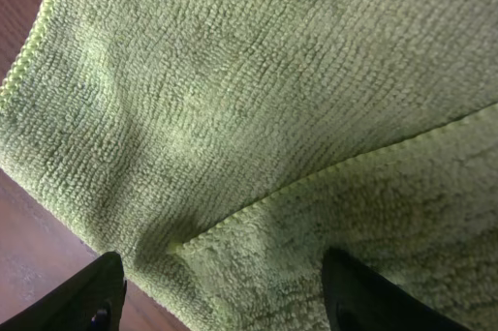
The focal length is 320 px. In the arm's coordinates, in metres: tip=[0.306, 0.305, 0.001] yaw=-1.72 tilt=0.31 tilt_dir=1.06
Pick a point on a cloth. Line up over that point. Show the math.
Cloth: pixel (241, 127)
Where the gripper would land: (222, 264)
Offset right in the picture ≈ 0.005 m
Offset up in the picture ≈ 0.045 m
Picture right, in the arm's axes = (cos(yaw), sin(yaw)) = (cos(-1.72), sin(-1.72)) = (-0.149, -0.989)
Picture up, in the arm's axes = (-sin(yaw), cos(yaw)) = (0.989, -0.149)
Move = offset right × picture right + offset up × picture up = 0.005 × (-0.149, -0.989) + 0.045 × (0.989, -0.149) = (0.044, -0.012) m
Target = tip + move = (0.306, 0.305) + (0.044, -0.012) = (0.350, 0.293) m
Length of the move = √(0.044² + (-0.012)²) = 0.046 m
Lined up before moving (within 0.02 m)? 0.046 ≥ 0.02, so no
